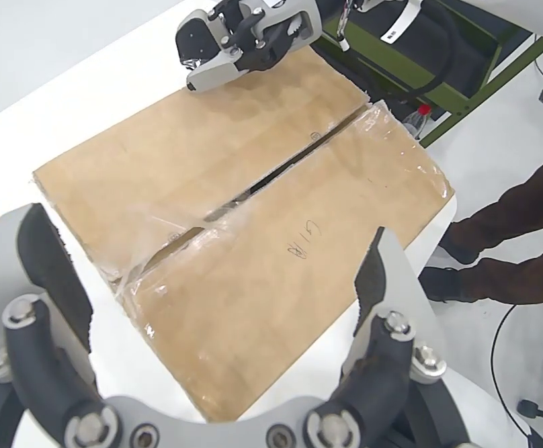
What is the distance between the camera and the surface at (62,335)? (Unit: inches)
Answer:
around 2.8 in
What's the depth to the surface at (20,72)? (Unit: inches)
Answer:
around 41.2 in
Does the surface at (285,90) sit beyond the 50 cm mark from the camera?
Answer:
no
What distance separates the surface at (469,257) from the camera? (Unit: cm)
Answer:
around 122.2 cm
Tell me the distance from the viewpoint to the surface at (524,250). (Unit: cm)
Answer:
around 138.4 cm
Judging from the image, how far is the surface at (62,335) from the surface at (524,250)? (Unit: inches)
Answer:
around 66.0 in
